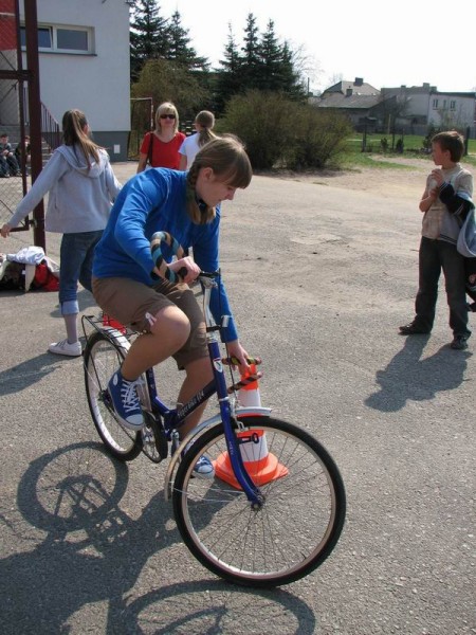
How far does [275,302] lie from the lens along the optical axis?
740cm

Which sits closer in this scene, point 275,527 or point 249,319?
point 275,527

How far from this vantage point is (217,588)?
285 centimetres

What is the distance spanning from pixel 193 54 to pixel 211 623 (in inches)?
2119

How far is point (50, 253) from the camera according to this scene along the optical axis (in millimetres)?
9453

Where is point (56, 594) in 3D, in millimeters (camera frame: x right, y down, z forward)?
(-750, 1143, 2797)

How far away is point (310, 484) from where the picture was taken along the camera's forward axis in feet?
9.98

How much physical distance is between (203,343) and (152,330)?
39 centimetres

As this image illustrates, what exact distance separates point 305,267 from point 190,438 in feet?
21.5

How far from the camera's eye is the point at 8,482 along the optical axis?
144 inches

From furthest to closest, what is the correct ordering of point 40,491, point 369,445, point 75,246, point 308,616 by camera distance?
point 75,246, point 369,445, point 40,491, point 308,616

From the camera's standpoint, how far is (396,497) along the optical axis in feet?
11.9

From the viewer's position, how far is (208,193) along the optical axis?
3.02 m

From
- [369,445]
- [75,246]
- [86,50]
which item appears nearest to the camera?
[369,445]

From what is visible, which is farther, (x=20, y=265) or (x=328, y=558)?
(x=20, y=265)

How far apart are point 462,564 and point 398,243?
8.58 metres

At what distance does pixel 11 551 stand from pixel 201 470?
3.07 ft

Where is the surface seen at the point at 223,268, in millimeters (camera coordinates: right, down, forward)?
(-190, -653, 8984)

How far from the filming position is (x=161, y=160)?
7766 mm

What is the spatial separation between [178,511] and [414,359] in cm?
344

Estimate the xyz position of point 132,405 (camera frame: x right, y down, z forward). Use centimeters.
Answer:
(-52, 44, 336)

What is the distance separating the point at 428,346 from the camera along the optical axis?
6.09 metres
